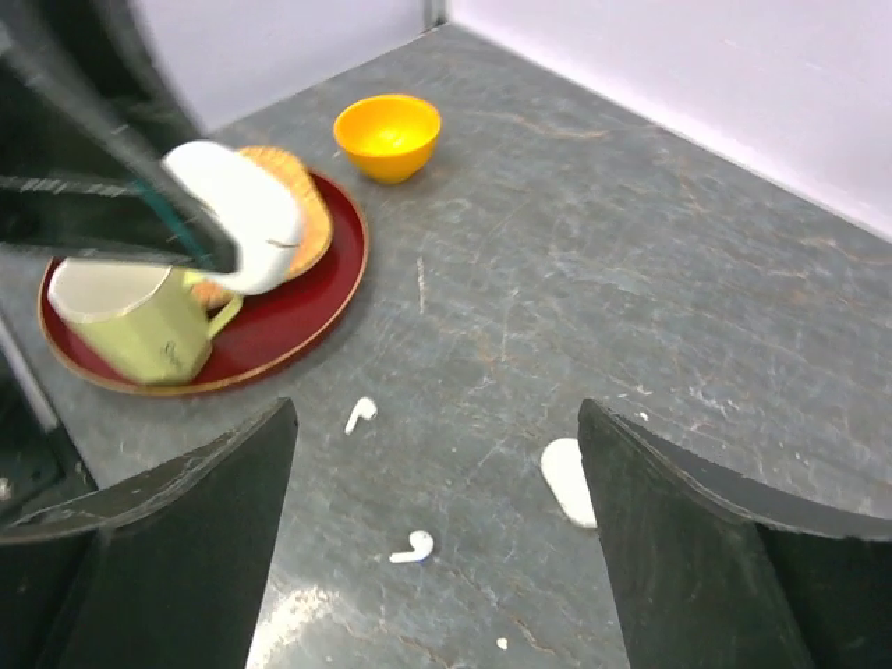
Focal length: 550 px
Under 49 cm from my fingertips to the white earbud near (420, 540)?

Yes.

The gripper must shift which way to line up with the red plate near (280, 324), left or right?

Left, as far as I can tell.

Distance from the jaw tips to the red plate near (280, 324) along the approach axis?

About 248 mm.

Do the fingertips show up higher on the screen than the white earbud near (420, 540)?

Yes.

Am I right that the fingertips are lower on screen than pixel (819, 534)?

No.

